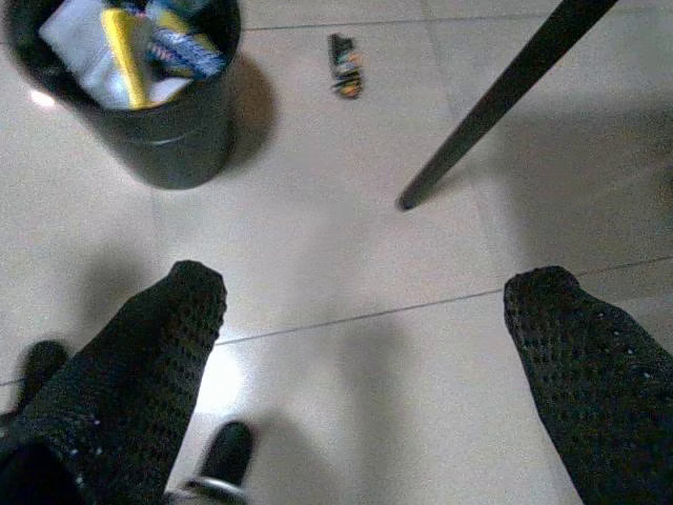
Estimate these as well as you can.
### Camera-to-spot at pixel (241, 451) range in centimeters?
59.6

### Which is closer: the spot at pixel (61, 328), the spot at pixel (240, 31)?
spot at pixel (240, 31)

### In this image, which is closer: the spot at pixel (181, 221) or the spot at pixel (133, 459)?
spot at pixel (133, 459)

### The spot at pixel (149, 338) and the spot at pixel (525, 295): which one is nearer to the camera?
spot at pixel (149, 338)

### How far is the spot at pixel (241, 451) away from the spot at pixel (240, 31) in centimeters?
53.9

